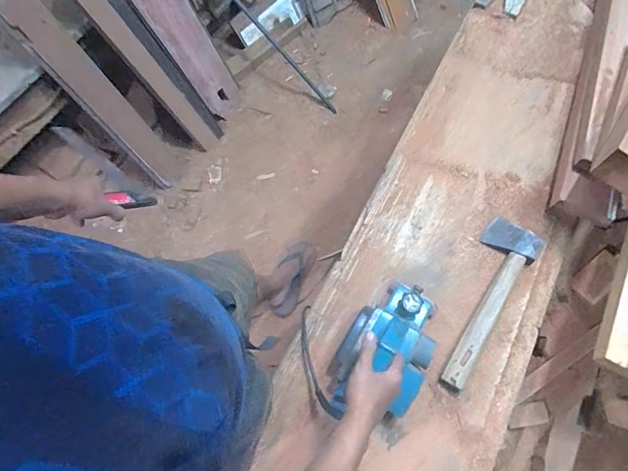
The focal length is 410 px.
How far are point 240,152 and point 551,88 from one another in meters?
1.140

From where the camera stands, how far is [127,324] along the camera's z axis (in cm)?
32.8

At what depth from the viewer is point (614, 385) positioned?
3.250 ft

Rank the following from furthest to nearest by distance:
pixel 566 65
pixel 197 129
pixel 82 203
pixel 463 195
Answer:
pixel 197 129, pixel 566 65, pixel 463 195, pixel 82 203

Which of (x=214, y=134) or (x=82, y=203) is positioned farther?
(x=214, y=134)

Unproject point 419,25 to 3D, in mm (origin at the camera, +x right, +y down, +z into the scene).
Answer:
(488, -972, 1875)

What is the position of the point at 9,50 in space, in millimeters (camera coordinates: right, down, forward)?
(-876, -537, 1297)

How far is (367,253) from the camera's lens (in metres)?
0.842

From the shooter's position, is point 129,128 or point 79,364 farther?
point 129,128

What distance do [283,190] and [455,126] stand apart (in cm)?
82.9

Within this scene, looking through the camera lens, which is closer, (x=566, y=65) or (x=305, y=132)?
(x=566, y=65)

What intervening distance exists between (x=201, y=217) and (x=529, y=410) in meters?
1.246

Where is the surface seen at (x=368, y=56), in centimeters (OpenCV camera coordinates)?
(24.4, -78.4, 180.0)

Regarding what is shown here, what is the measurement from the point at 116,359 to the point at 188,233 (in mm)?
1326

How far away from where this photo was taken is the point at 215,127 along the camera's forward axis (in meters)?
1.614

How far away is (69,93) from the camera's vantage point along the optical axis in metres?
1.409

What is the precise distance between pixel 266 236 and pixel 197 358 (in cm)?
120.0

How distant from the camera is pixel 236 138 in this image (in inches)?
67.66

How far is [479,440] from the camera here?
2.303ft

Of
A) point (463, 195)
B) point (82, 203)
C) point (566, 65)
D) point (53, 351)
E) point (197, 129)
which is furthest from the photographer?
point (197, 129)

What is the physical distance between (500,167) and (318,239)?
781 mm

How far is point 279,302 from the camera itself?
1427 mm

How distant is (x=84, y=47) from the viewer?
143.1cm
